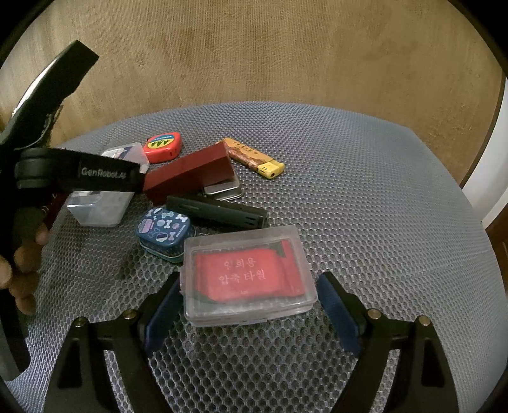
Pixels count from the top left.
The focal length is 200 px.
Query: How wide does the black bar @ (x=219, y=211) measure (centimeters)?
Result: 1.4 cm.
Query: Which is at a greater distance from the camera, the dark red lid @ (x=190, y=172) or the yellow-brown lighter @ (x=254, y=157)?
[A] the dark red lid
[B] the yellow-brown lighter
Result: B
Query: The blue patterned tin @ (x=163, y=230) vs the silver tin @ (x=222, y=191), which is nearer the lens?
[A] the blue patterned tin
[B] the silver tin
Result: A
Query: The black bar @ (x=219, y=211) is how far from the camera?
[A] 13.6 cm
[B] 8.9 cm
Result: A
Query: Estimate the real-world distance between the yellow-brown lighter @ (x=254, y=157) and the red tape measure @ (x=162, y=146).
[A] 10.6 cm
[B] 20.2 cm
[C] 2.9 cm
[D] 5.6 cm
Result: A
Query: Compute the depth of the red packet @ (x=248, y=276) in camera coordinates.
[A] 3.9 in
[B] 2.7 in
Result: A
